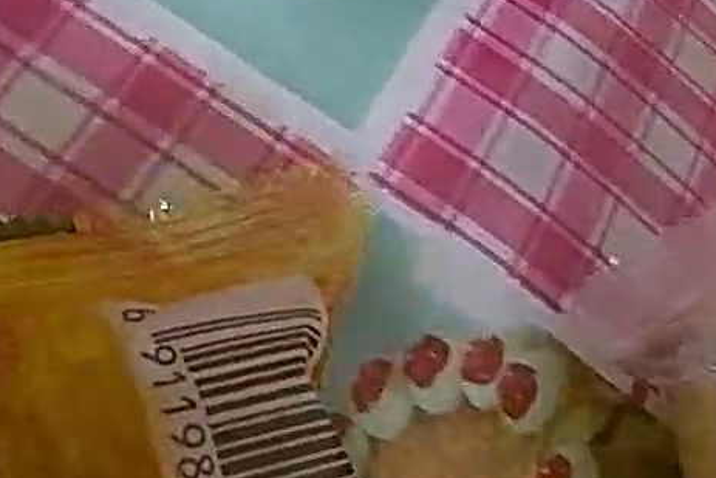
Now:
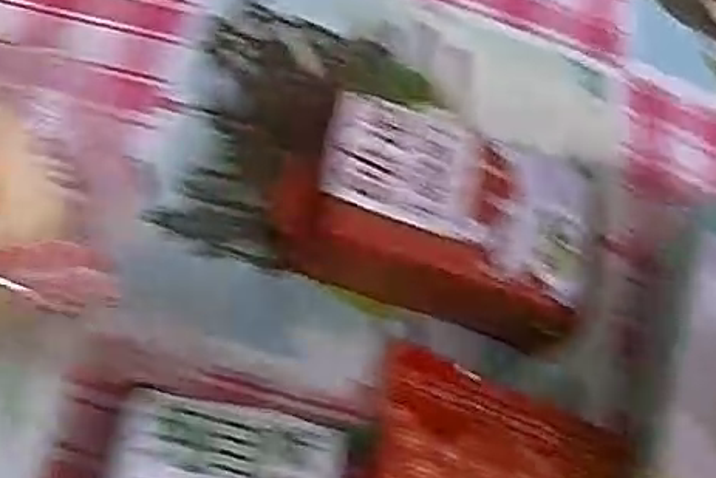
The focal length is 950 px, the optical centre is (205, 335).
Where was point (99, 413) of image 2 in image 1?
out of view
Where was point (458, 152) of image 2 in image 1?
out of view
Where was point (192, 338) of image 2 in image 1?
out of view
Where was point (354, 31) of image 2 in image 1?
out of view
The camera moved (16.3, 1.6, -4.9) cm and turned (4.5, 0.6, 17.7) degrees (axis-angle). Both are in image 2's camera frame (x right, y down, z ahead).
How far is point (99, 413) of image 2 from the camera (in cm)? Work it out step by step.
In image 1: out of view, so can't triangulate
Estimated depth ≈ 20.0 cm
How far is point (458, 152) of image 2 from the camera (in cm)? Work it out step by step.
In image 1: out of view, so can't triangulate
Estimated depth ≈ 20.7 cm
